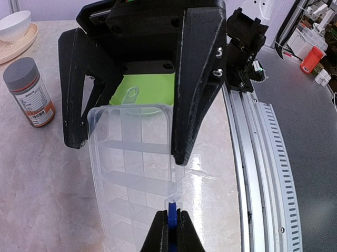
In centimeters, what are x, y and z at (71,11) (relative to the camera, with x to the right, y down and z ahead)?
(-34.8, -40.7, 50.7)

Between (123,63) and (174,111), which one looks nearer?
(174,111)

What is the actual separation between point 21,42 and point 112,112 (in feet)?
1.654

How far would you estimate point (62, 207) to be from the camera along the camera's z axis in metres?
0.204

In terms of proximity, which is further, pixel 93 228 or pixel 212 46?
pixel 93 228

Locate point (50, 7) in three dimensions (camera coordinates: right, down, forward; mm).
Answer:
(-428, -431, 480)

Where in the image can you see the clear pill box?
(132, 172)

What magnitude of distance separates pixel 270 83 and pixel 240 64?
11.2 centimetres

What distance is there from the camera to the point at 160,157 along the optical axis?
98mm

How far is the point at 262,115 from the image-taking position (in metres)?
0.368

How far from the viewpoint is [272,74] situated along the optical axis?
480mm

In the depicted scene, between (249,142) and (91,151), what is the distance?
285 millimetres

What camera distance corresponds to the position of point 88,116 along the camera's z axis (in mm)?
117

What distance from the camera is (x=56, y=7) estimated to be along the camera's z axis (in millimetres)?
482

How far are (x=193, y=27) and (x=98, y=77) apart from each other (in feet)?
0.282

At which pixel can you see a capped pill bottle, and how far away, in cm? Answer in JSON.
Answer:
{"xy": [28, 92], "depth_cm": 19.7}

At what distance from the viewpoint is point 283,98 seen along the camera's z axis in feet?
1.395

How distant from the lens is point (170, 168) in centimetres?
9.4

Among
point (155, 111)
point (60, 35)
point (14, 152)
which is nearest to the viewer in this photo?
point (155, 111)
